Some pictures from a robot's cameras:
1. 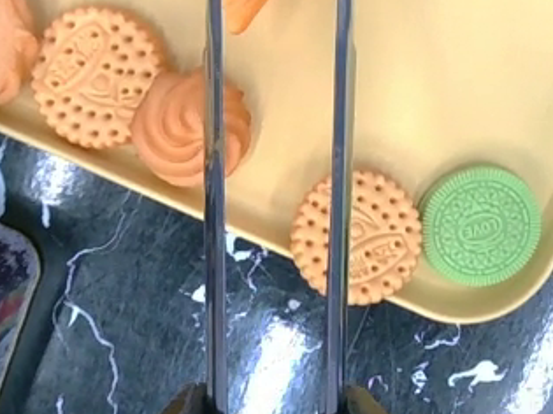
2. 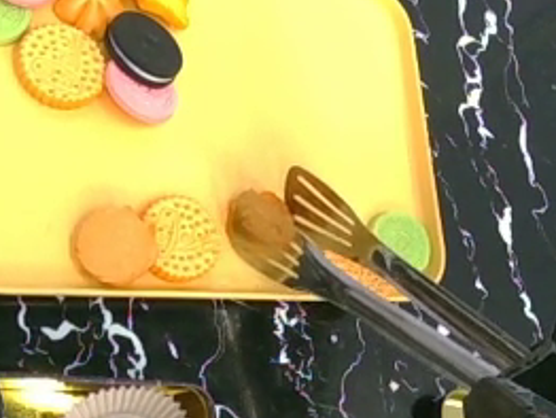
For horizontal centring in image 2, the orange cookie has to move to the right.
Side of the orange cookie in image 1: left.
